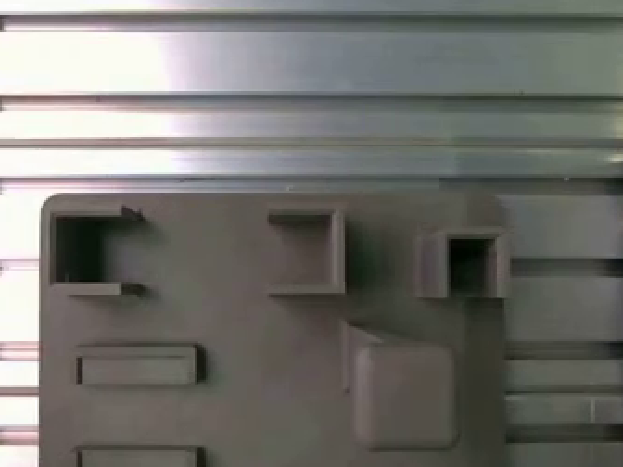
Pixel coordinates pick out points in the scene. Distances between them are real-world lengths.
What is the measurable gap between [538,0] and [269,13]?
0.132 m

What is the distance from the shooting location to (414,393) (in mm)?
204

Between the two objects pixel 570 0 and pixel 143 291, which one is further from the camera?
pixel 570 0

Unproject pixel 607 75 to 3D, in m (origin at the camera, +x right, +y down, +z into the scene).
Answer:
(0.144, -0.077, 0.363)

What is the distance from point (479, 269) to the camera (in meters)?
0.334

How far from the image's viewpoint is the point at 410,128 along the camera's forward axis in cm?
35.8

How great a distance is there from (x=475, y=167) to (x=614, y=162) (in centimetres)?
6.8

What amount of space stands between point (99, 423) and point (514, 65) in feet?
0.860

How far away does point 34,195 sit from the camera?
351mm

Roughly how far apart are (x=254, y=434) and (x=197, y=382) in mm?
36

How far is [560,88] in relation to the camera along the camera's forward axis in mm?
362

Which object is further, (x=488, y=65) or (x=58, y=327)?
(x=488, y=65)

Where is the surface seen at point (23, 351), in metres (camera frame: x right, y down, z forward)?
(-0.138, 0.057, 0.345)

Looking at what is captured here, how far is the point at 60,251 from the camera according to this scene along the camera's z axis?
0.309 m

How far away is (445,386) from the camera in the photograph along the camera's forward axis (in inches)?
8.06

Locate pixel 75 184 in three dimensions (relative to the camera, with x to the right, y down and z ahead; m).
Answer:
(-0.114, -0.024, 0.352)

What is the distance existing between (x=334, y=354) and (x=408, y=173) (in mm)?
94

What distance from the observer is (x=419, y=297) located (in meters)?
0.343

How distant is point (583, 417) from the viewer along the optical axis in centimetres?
35.1

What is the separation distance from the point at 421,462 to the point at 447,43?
0.201m

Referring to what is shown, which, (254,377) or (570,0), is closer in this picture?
(254,377)
